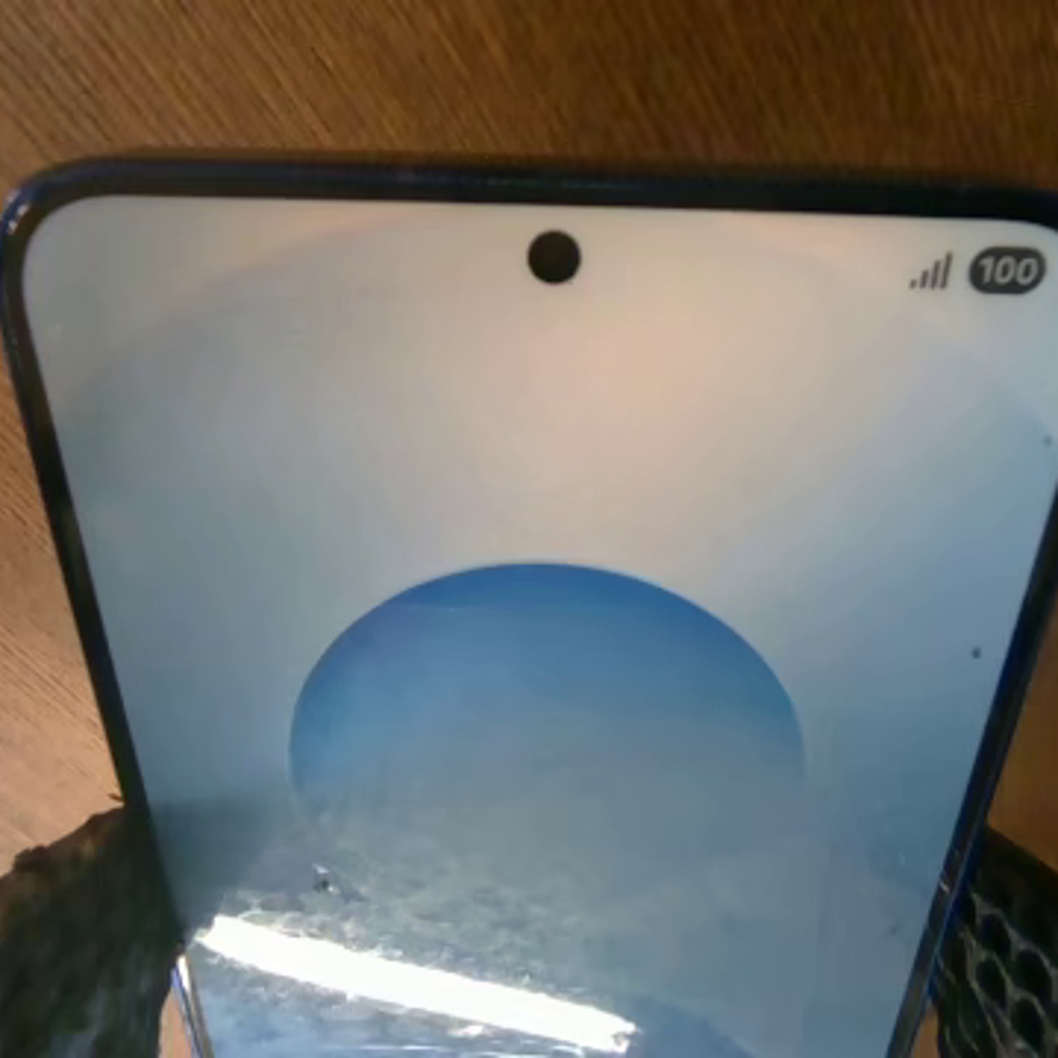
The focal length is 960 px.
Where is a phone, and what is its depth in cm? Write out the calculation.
Location: (562, 468)
Edge pixels: (75, 606), (1045, 611)
Apparent span = sqrt((1045 - 75)**2 + (611 - 606)**2) = 970 px
Actual span ~ 7.3 cm
Distance = focal length * actual span / apparent span = 960 * 7.3 / 970 = 7.2 cm
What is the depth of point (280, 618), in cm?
7.2
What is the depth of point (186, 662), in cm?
7.5
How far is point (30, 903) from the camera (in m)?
0.070
